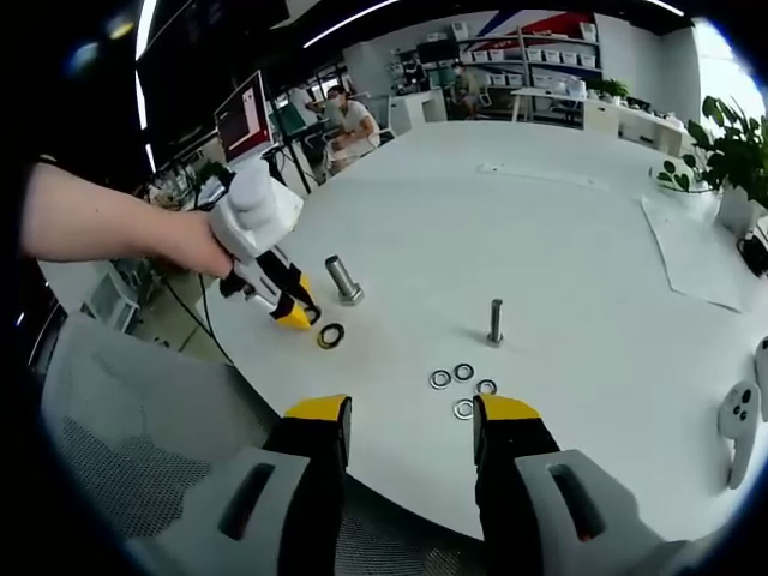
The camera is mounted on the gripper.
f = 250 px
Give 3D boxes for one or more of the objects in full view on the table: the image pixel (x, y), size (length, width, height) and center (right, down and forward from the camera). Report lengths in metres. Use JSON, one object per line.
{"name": "metal bolt", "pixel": [495, 336], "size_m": [0.012, 0.010, 0.059], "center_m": [0.099, 0.035, 0.209]}

